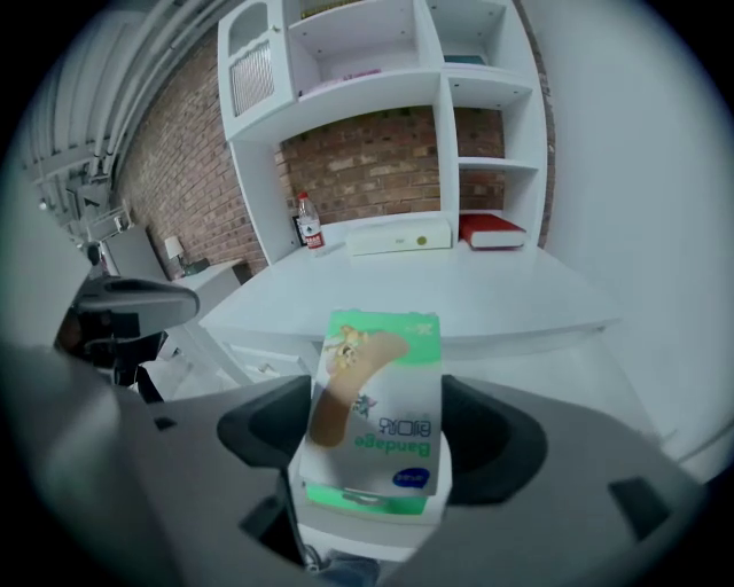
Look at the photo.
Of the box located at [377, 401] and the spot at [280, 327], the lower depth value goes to the box located at [377, 401].
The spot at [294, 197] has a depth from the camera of 0.788 metres.
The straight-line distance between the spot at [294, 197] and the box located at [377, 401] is 0.985 metres.
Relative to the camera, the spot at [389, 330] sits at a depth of 0.098 metres.
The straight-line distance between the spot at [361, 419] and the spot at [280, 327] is 0.293 metres.
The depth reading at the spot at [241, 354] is 0.402 metres.
